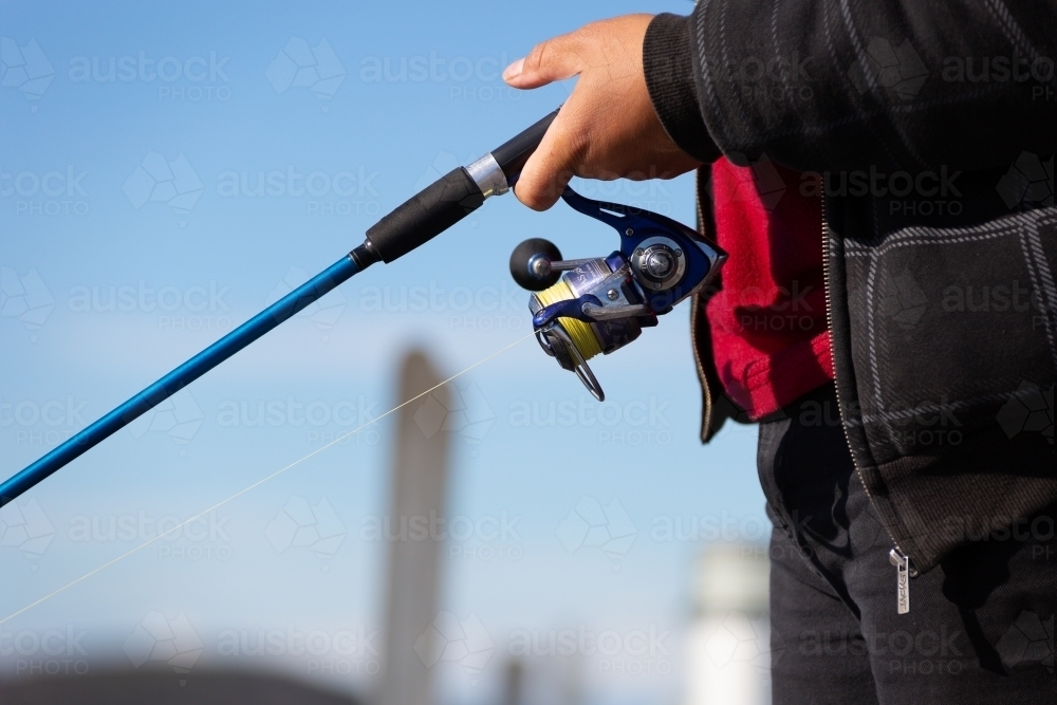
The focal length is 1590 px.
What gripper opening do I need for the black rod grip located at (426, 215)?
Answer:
Approximately 1.1 inches.
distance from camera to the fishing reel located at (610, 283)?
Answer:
36.8 inches or so.
